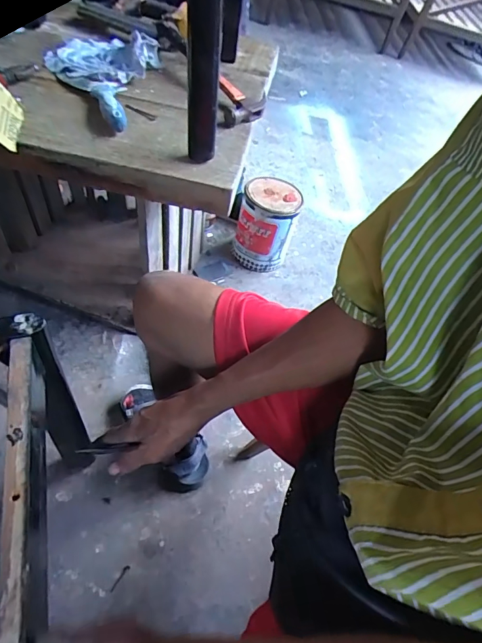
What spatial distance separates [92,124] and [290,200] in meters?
0.614

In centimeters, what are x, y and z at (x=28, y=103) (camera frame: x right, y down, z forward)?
(-30.4, -31.1, 59.0)

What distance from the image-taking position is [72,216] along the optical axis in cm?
113.3

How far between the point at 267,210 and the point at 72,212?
0.540m

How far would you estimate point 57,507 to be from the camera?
2.456 ft

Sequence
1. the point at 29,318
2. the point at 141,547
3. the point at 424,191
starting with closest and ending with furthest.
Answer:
the point at 424,191 → the point at 29,318 → the point at 141,547

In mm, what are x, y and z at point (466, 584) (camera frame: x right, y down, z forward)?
(84, 98, 153)

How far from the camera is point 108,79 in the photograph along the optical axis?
2.146 feet

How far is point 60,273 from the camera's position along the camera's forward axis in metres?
1.034

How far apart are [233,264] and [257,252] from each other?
0.084m

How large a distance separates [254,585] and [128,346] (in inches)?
22.00

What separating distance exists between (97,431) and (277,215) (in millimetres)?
667

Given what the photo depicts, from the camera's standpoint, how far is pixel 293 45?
230.4cm

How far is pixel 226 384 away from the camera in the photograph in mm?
394

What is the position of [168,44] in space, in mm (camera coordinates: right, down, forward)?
(-125, -479, 714)

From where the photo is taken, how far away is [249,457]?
0.858 meters

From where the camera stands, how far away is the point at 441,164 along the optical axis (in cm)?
24.0

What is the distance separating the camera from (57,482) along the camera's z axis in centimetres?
77.9

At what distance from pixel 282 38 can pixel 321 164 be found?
915 millimetres

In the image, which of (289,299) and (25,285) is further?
(289,299)

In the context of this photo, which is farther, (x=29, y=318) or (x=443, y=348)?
(x=29, y=318)

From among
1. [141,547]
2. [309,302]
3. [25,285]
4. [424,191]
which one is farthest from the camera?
[309,302]

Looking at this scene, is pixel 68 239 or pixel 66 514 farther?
pixel 68 239
